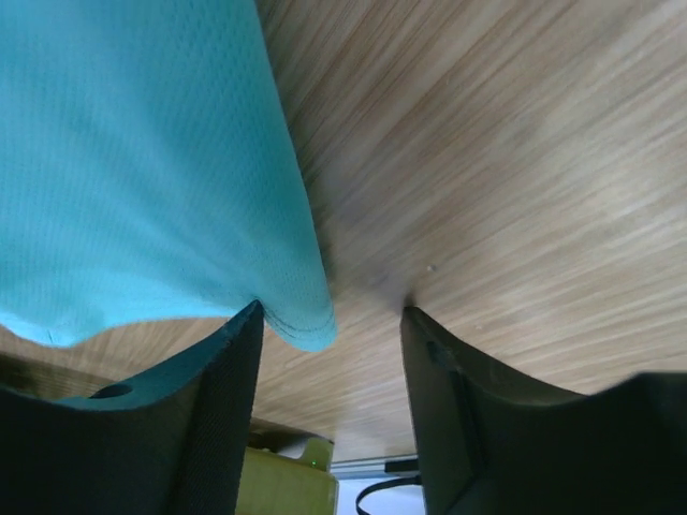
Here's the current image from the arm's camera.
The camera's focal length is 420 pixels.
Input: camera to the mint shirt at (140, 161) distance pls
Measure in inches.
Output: 3.8 in
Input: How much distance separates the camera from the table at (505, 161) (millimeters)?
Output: 89 mm
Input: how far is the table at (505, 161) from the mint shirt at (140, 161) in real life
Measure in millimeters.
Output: 82 mm
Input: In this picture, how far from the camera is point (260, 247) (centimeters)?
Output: 11.3 cm
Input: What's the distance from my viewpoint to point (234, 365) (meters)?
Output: 0.107 m
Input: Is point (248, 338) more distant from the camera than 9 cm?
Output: yes
